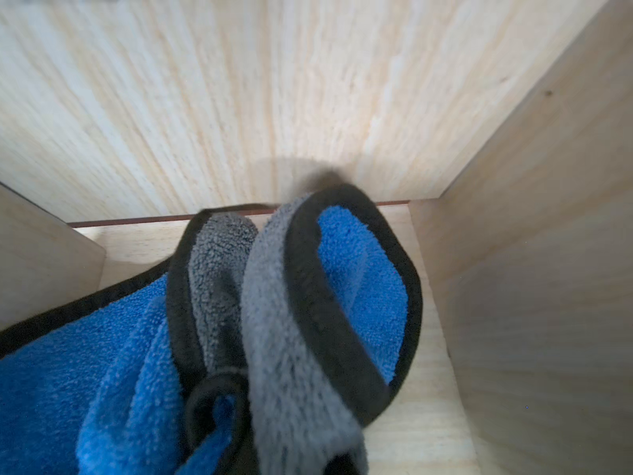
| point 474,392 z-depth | 121 mm |
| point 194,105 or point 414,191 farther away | point 414,191 |
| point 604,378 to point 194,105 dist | 125 mm |
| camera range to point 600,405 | 75 mm |
